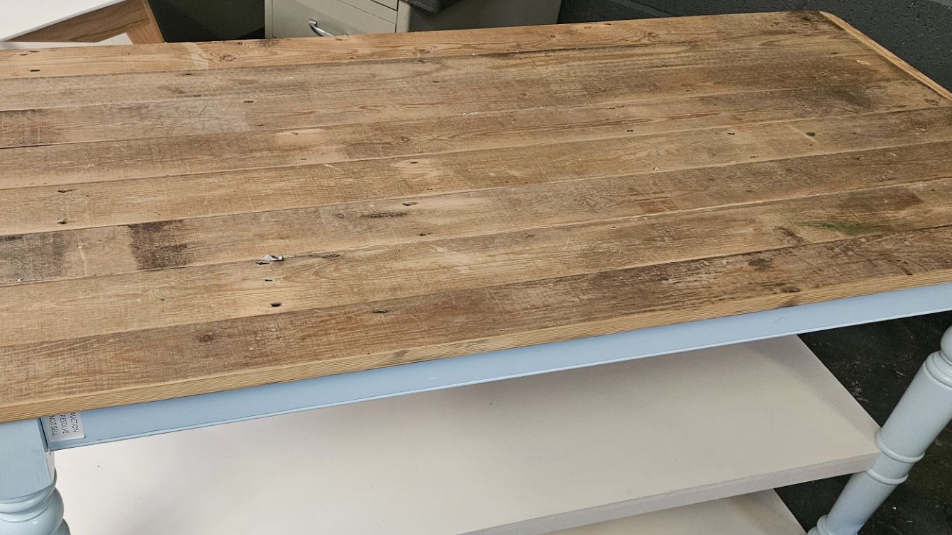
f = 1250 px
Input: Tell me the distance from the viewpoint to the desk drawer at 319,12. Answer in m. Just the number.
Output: 3.32
